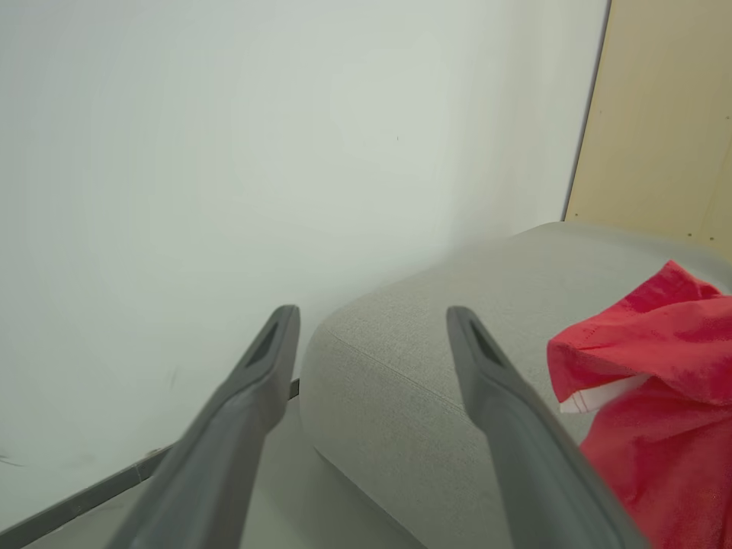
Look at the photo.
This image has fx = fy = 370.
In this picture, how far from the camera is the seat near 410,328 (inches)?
22.4 inches or so.
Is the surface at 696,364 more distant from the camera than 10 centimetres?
yes
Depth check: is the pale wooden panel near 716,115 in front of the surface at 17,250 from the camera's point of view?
no
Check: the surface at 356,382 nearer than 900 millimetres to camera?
yes
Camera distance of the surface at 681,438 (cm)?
Maybe 20.5 centimetres.
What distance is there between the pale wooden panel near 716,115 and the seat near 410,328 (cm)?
Roughly 125.8 centimetres.
